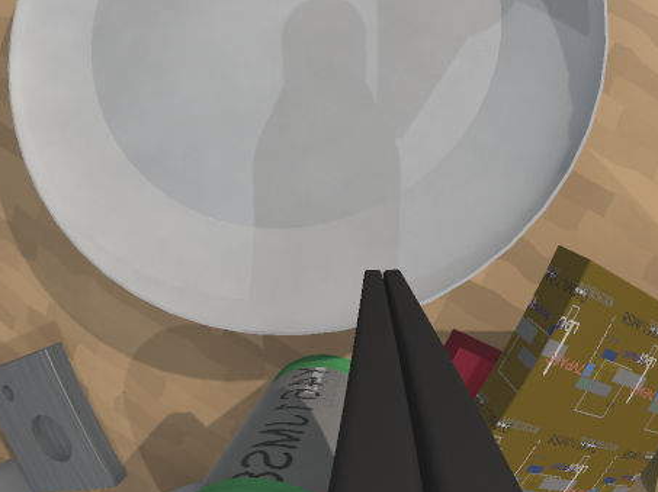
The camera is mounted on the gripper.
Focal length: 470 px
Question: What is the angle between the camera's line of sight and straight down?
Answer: 12 degrees

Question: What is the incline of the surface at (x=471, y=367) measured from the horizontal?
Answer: 0 degrees

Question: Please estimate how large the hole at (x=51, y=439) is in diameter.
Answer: 3.1 centimeters

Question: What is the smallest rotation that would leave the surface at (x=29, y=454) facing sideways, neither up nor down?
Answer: 90 degrees

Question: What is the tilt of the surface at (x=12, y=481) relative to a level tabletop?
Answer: 90 degrees

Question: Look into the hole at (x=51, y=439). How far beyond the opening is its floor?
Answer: 0.8 centimeters

